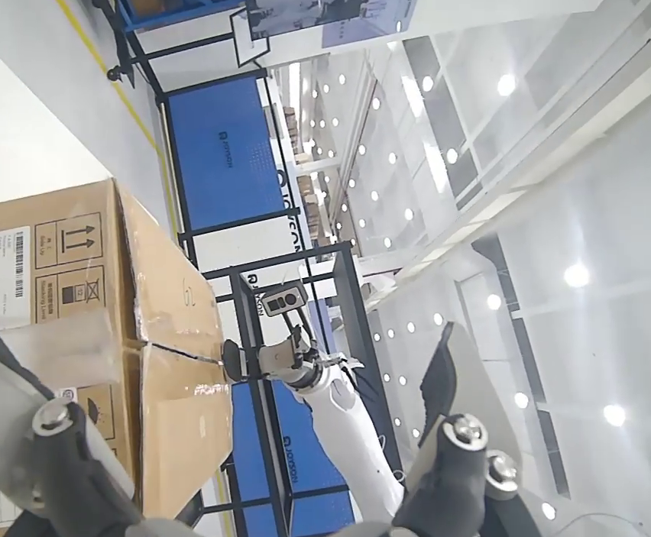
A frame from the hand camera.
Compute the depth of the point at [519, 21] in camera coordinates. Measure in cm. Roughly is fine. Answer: The depth is 436 cm.
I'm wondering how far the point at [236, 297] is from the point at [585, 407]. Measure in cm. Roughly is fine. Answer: Just about 488 cm.
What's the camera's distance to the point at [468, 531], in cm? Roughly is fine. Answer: Maybe 6 cm.
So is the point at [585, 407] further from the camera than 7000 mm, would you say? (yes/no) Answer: no
